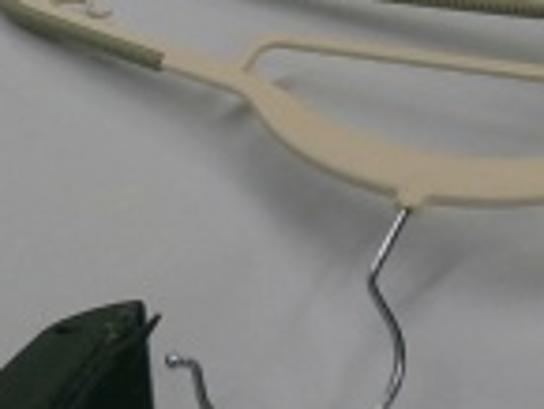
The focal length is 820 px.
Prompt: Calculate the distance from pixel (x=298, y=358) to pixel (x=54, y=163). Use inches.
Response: ~4.3 in

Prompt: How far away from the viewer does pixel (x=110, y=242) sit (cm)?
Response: 24.4 cm from the camera.

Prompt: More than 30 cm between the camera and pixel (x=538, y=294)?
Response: nope

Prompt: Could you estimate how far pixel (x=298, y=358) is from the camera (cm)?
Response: It's roughly 21.1 cm from the lens.

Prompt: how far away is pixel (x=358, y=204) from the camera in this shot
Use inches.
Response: It's roughly 9.9 in from the lens.

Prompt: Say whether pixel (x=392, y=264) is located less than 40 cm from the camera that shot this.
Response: yep

